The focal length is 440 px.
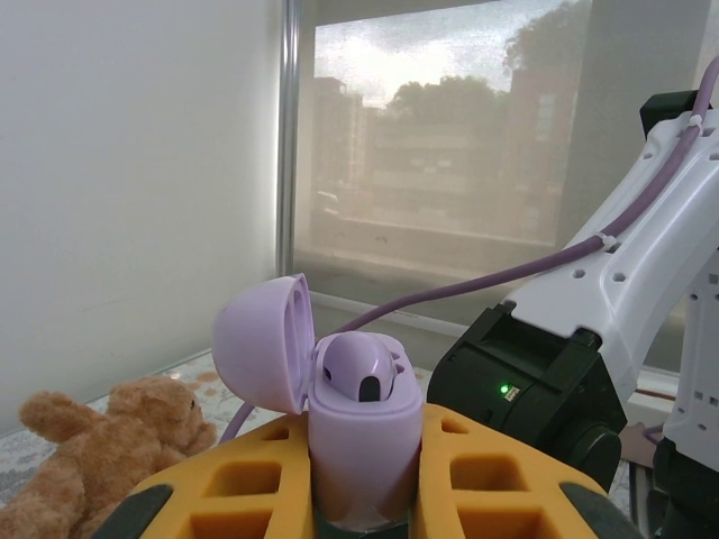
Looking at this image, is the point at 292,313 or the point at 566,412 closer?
the point at 292,313

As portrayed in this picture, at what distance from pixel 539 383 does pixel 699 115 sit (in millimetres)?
197

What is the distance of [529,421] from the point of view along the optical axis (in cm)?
18.3

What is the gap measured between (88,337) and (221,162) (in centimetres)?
40.0

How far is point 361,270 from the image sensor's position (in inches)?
39.96

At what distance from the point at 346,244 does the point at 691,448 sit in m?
0.743

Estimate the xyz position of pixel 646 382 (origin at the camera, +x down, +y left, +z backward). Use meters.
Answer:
(0.164, -0.425, -0.638)

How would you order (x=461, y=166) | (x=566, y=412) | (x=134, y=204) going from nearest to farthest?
1. (x=566, y=412)
2. (x=134, y=204)
3. (x=461, y=166)

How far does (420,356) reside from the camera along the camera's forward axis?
0.957 meters

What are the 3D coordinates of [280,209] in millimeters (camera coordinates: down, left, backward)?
(-137, 169, -1007)

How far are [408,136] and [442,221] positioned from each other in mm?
187

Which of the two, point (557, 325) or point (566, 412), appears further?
point (557, 325)

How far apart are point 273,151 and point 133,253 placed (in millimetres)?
388

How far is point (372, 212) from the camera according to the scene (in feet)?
3.193

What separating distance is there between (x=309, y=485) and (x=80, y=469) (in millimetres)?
449

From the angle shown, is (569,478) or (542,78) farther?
(542,78)

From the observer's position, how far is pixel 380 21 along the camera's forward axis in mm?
887

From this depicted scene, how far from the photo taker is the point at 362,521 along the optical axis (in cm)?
7.7

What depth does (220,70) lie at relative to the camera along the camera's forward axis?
2.738ft

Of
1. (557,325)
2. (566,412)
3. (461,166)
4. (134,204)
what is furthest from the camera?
(461,166)

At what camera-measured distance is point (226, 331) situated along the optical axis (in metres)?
0.076

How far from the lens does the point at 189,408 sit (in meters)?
0.540

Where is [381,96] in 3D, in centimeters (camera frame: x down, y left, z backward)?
(-35.9, -5.5, -91.1)
